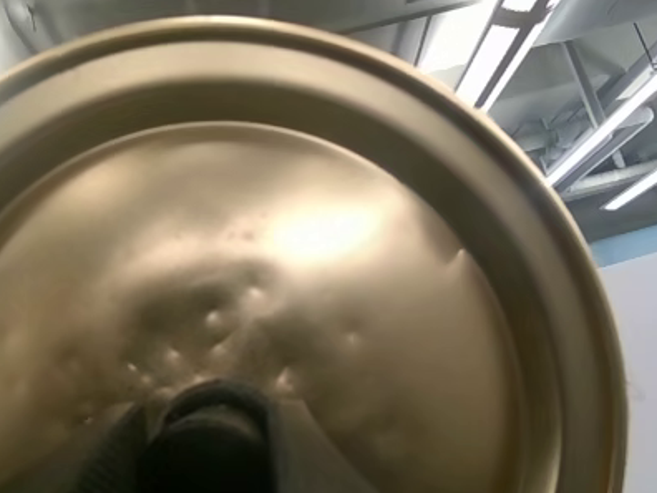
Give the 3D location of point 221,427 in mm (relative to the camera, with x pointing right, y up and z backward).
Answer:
(-19, -32, -113)

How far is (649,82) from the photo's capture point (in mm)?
3236

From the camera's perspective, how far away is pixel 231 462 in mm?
113

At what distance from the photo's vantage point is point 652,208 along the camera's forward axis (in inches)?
203.50

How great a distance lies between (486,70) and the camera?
2330 mm

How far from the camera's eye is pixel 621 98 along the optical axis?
3606 millimetres

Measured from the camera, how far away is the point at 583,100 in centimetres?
357.0

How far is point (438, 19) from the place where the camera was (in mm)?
2326

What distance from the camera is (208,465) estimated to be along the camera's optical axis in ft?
0.371

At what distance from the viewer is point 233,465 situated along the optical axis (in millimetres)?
113
